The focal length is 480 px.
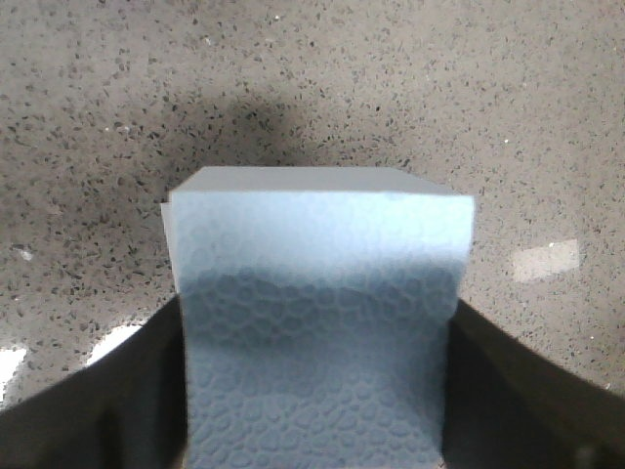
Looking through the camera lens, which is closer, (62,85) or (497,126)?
(62,85)

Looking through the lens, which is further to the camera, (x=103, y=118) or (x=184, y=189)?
(x=103, y=118)

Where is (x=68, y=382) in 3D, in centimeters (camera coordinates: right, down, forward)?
(-3.8, 2.6, 7.5)

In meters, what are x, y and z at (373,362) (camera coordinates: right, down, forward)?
(0.012, 0.031, 0.099)

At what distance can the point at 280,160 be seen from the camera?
0.744ft

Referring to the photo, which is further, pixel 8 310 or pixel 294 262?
pixel 8 310

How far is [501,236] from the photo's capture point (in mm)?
278

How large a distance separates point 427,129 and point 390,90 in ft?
0.097

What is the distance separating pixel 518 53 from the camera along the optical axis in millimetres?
279

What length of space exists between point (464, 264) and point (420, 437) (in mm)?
39

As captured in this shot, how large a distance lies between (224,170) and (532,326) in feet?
0.774

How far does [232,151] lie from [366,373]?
0.142m

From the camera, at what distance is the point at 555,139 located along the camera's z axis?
0.957ft

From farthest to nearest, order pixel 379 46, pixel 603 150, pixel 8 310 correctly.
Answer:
pixel 603 150, pixel 379 46, pixel 8 310

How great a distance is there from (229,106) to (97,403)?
0.545 ft

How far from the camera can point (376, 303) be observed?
0.097 m

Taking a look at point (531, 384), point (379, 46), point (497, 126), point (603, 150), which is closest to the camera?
point (531, 384)

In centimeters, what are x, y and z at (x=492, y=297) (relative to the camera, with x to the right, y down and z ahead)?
(10.3, 4.9, 27.7)

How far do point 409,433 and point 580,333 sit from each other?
0.825 feet

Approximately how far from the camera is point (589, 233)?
304mm

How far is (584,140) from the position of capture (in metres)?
0.301

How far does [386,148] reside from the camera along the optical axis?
24.8cm

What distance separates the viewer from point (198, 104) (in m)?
0.212
